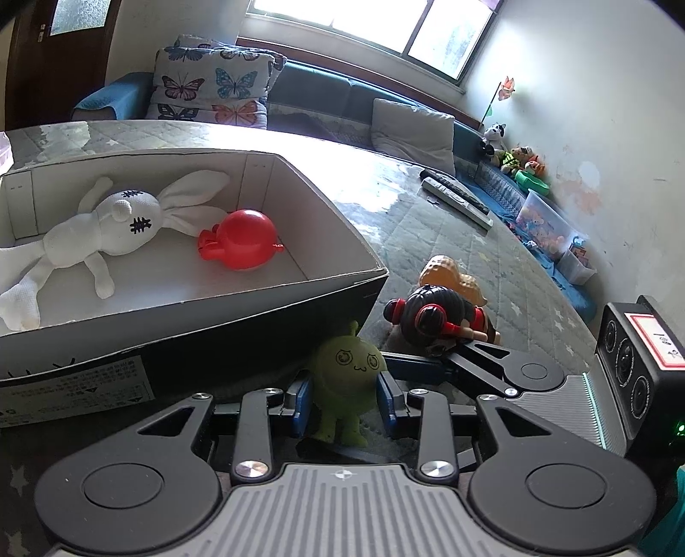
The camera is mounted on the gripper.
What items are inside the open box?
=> A white rabbit toy and a round red toy.
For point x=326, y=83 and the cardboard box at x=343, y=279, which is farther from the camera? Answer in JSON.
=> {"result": "point x=326, y=83"}
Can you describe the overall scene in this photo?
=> A black and grey robot gripper reaches over a covered table and has a green toy between its jaws. An open box and a few small toys are also on the table. Behind it are a blue sofa with cushions, a bright window and a pale wall with worn patches.
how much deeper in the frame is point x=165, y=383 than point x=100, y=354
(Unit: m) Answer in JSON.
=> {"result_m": 0.040}
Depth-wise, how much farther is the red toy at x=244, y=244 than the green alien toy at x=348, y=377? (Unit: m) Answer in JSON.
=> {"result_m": 0.060}
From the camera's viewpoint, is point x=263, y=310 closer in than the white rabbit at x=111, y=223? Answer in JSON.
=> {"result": true}
